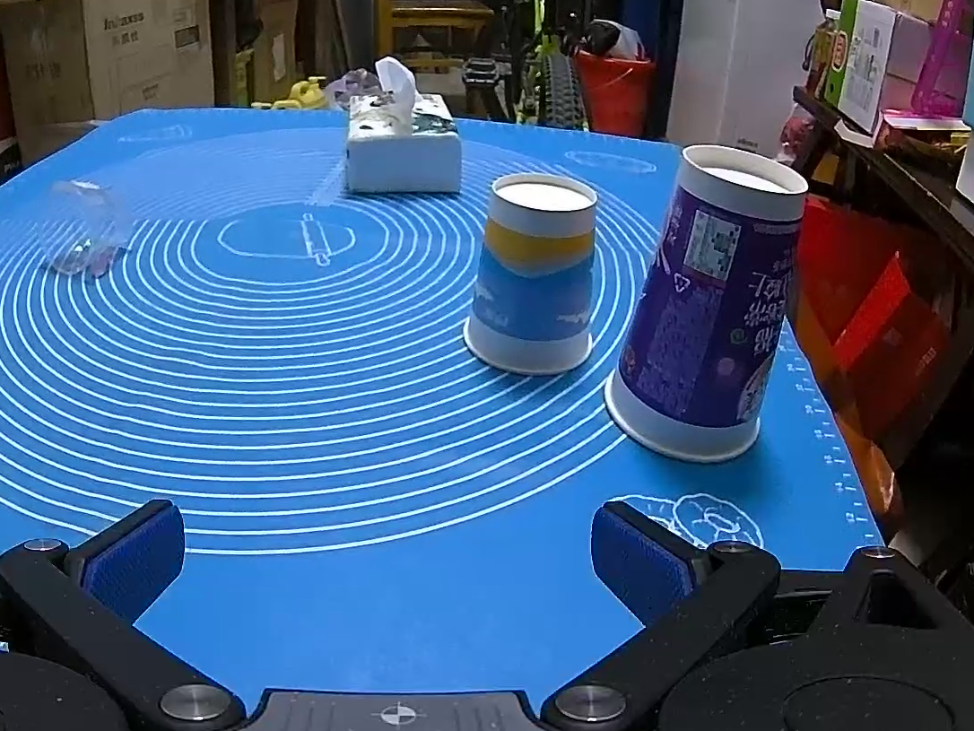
Which side of the blue-and-yellow paper cup at column 526, row 325 needs a block so the tall purple paper cup at column 686, row 386 can't slide sideways into it, right or left, from the camera's view? Answer: right
In a Ken Burns effect going from the blue-and-yellow paper cup at column 526, row 325 to the tall purple paper cup at column 686, row 386, does the view drift left or right? Answer: right
